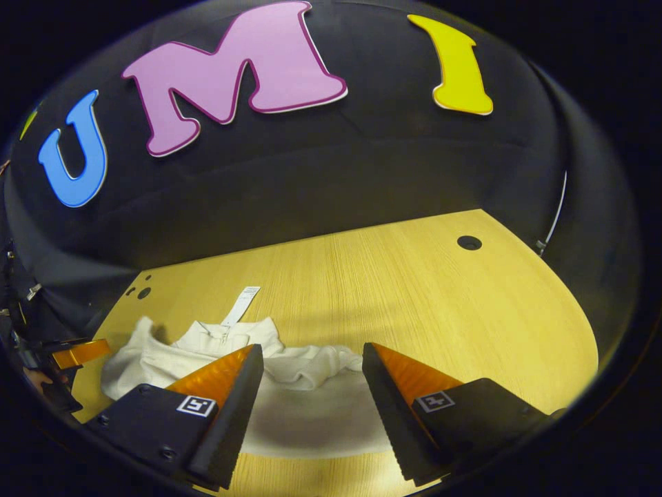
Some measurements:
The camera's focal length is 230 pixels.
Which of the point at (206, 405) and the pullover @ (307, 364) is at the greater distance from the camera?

Of the point at (206, 405) and the pullover @ (307, 364), the more remote from the camera is the pullover @ (307, 364).

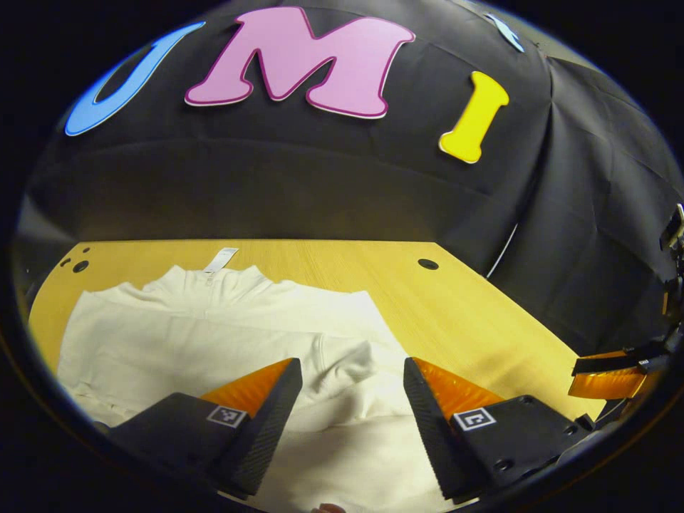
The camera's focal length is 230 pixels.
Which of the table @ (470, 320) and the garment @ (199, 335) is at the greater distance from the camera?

Of the table @ (470, 320) and the garment @ (199, 335), the more remote from the camera is the table.

